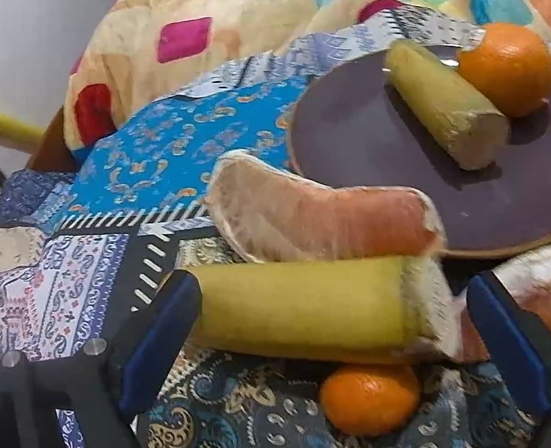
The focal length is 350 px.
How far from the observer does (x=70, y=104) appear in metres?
0.535

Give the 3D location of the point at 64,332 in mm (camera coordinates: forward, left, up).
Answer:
(167, 125, -66)

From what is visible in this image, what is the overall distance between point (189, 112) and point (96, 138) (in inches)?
15.10

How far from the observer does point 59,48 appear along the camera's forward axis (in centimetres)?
119.7

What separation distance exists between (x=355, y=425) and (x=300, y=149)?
0.450ft

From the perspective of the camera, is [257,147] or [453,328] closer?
[453,328]

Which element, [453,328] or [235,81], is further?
[235,81]

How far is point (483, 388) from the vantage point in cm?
10.3

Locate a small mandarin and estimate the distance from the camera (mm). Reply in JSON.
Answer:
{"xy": [369, 398], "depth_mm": 93}

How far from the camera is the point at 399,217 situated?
0.363 feet

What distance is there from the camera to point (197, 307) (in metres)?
0.112

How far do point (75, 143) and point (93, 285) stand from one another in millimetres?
480

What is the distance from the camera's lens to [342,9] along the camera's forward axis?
36.8cm

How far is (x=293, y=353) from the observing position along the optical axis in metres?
0.106

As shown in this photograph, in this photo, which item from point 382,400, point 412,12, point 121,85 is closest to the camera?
point 382,400

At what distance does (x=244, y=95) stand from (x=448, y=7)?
36.8 centimetres

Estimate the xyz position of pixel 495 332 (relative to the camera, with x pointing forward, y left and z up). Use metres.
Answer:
(0.078, -0.059, -0.033)

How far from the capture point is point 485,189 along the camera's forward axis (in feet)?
0.491
